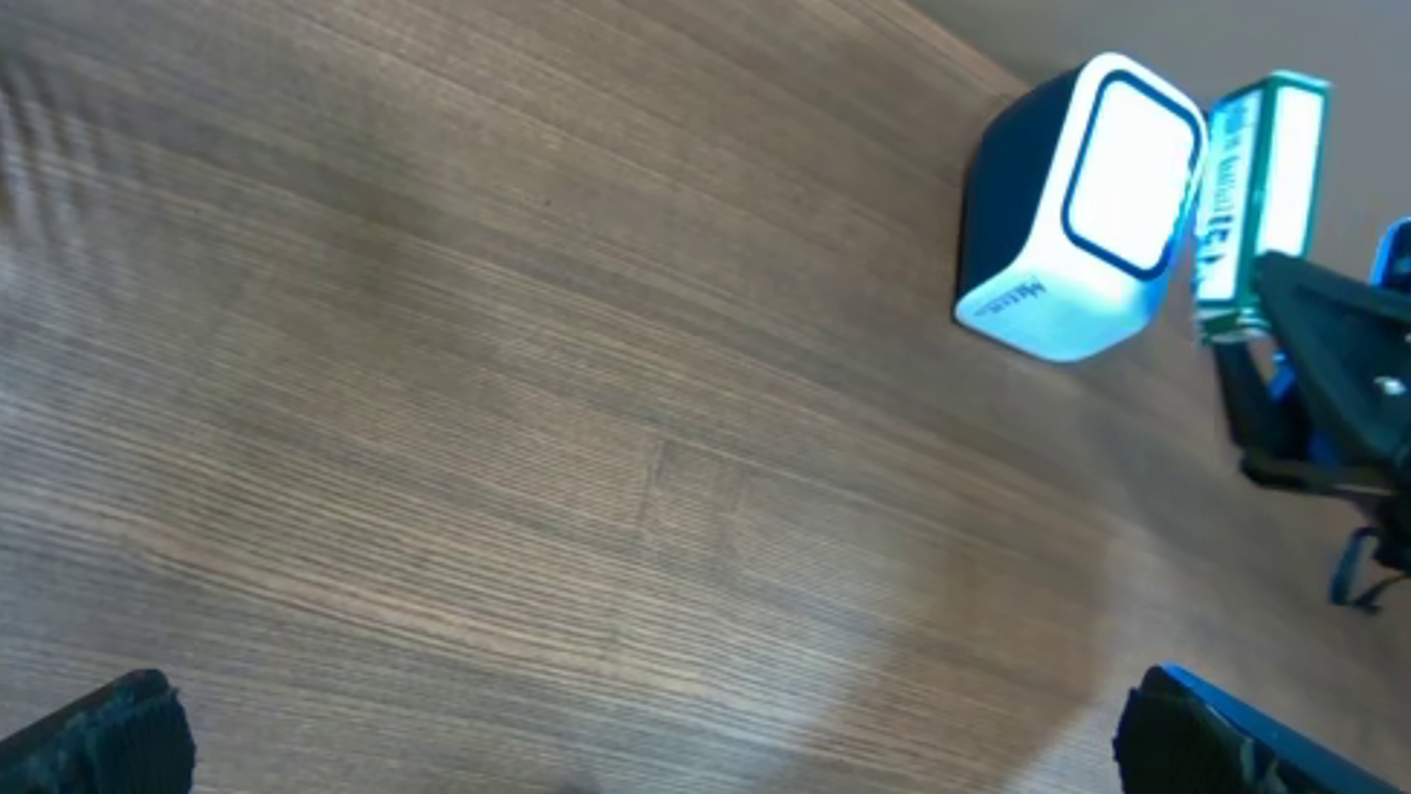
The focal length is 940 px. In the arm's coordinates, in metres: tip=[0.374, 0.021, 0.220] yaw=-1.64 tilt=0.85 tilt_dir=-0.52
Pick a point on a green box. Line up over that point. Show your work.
Green box: pixel (1267, 157)
Where the gripper would land: (322, 674)
Gap right in the picture ≈ 0.298 m
Gap up in the picture ≈ 0.189 m
Picture right, in the arm's axes = (cos(yaw), sin(yaw)) = (cos(-1.64), sin(-1.64)) = (-0.069, -0.998)
Picture up, in the arm's axes = (-sin(yaw), cos(yaw)) = (0.998, -0.069)
Move = gap right × picture right + gap up × picture up = 0.298 × (-0.069, -0.998) + 0.189 × (0.998, -0.069) = (0.168, -0.310) m
New position = tip + move = (0.374, 0.021) + (0.168, -0.310) = (0.542, -0.289) m
Length of the move = √(0.168² + (-0.310)²) = 0.353 m
Lined up to begin with (within 0.02 m)? 0.353 ≥ 0.02, so no
